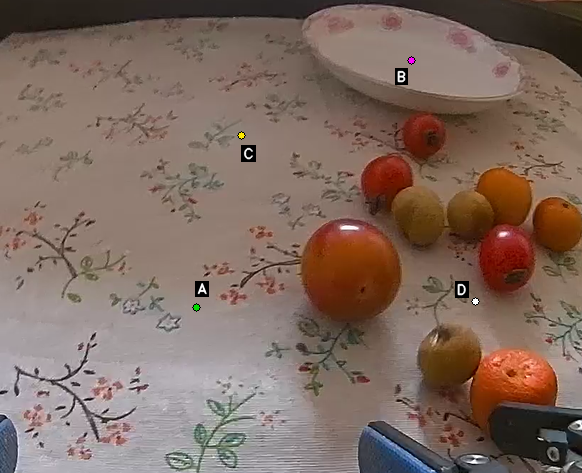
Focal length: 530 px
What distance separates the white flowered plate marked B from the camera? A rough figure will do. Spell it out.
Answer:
four hundred thirty-eight millimetres
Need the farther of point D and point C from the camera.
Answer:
point C
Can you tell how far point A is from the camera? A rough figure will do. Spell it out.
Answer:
two hundred twenty-six millimetres
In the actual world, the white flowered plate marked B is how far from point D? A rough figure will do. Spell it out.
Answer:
two hundred sixty-two millimetres
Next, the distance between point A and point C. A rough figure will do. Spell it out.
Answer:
one hundred forty-six millimetres
